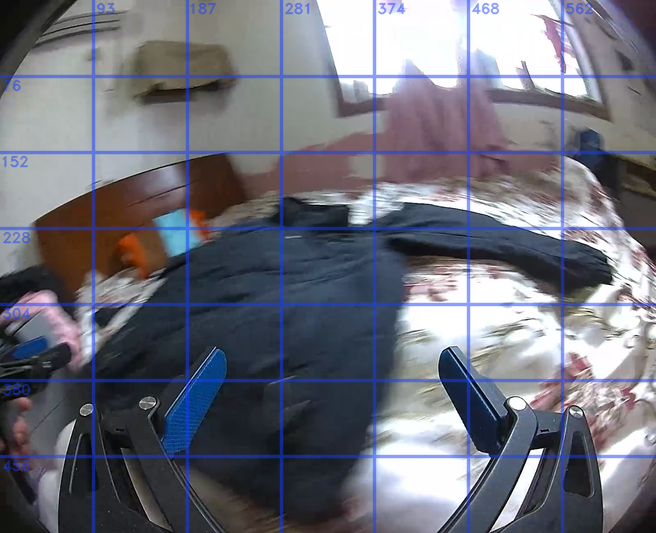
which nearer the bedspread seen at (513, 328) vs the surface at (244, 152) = bedspread seen at (513, 328)
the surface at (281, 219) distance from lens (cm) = 69.3
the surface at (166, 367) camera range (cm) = 23.2
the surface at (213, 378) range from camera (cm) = 9.5
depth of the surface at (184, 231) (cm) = 112.9
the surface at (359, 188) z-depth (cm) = 114.7
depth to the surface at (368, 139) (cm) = 129.4
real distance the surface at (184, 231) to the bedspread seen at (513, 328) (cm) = 134.4
